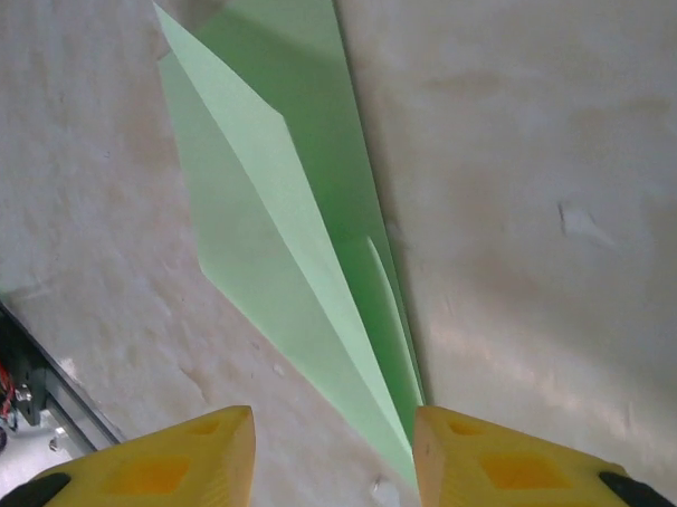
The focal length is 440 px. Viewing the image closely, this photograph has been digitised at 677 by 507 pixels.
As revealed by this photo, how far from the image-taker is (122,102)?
21.9 centimetres

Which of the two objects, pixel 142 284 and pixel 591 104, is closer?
pixel 591 104

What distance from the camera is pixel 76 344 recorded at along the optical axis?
11.85 inches

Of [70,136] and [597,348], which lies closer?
[597,348]

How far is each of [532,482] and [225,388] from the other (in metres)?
0.162

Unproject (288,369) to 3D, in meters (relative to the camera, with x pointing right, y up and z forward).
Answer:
(-0.020, -0.047, 0.178)

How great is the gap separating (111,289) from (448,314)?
21.0 cm

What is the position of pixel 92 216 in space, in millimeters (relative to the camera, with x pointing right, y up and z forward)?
(-146, 22, 258)

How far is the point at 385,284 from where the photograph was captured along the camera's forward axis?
14.2 cm

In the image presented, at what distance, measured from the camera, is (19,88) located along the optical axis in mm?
291

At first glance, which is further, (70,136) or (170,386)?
(70,136)

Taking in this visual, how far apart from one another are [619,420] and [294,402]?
0.114 meters

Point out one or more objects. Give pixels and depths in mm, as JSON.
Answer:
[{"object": "paper plane", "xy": [298, 213], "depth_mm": 161}]

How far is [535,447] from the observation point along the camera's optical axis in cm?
7.1

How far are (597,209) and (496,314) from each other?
0.123 ft

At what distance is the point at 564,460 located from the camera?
2.64 inches

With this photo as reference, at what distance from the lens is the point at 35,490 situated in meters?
0.059

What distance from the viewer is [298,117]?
155mm
